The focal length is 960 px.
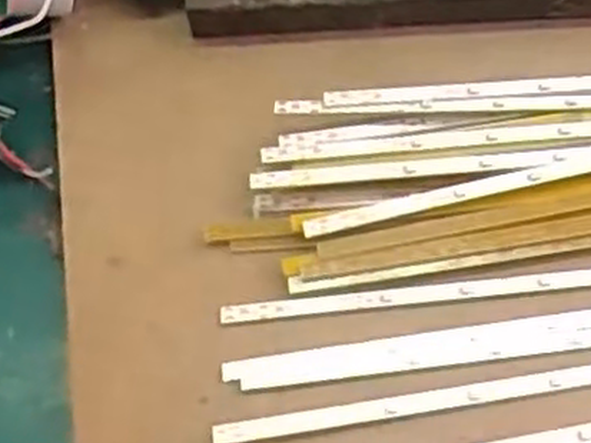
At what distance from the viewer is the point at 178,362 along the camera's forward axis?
291mm

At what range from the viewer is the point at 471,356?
0.286 m

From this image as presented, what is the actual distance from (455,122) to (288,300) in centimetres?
8.4

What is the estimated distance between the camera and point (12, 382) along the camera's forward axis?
295mm

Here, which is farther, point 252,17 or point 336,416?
point 252,17

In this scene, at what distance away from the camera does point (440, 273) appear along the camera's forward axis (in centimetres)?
30.0

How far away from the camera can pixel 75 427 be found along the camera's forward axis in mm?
284

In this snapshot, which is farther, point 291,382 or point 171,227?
point 171,227

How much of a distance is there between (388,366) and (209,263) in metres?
0.066

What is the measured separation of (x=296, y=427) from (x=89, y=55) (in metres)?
0.159

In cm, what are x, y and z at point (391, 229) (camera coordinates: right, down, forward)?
(3.0, 0.3, 30.3)

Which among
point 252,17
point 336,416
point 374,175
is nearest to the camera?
point 336,416

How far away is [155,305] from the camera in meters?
0.301

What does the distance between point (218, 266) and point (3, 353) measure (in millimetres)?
69

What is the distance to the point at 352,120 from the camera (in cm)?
32.5

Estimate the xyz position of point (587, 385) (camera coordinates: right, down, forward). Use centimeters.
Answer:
(8.8, 5.0, 28.1)

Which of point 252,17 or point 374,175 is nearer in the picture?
point 374,175

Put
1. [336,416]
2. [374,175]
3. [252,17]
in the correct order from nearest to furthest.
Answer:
[336,416] → [374,175] → [252,17]

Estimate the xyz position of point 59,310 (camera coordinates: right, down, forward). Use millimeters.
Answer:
(-73, 28, 307)

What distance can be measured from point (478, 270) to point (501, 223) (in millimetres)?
17

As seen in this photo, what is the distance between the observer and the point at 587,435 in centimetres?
27.2

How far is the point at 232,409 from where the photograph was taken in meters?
0.284
